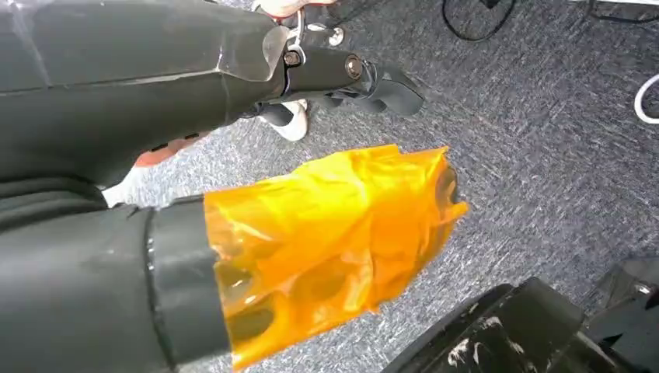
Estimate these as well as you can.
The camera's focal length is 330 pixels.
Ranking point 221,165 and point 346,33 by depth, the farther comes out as point 221,165.
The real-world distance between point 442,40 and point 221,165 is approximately 83 centimeters.
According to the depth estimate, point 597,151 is 51 centimeters from the camera.
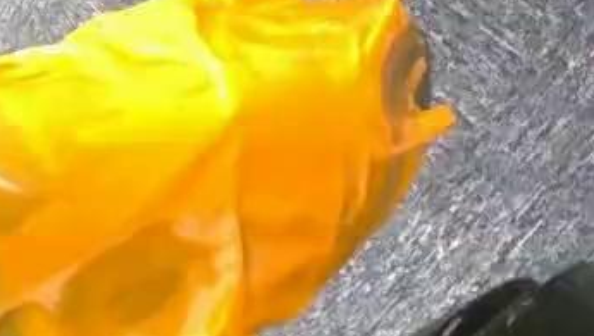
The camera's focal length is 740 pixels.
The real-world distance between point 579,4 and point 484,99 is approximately 10 centimeters.
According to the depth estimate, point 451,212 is 67 centimeters from the camera.
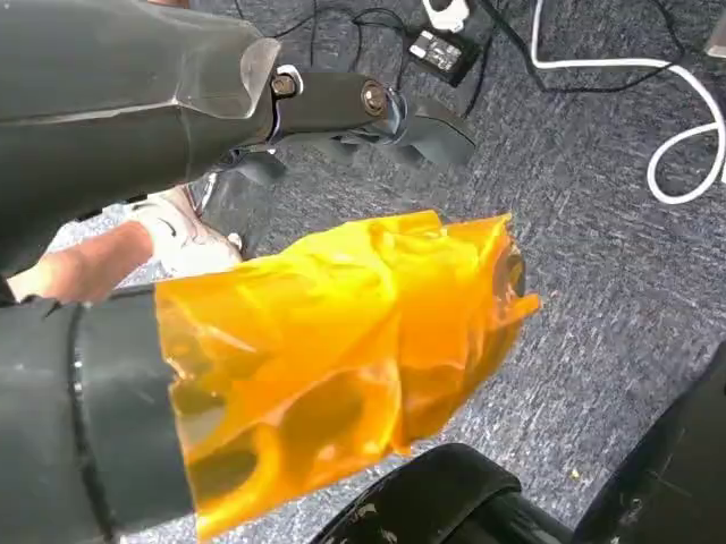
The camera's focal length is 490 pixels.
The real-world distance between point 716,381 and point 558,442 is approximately 49 centimeters.
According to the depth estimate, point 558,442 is 60 centimeters from the camera.
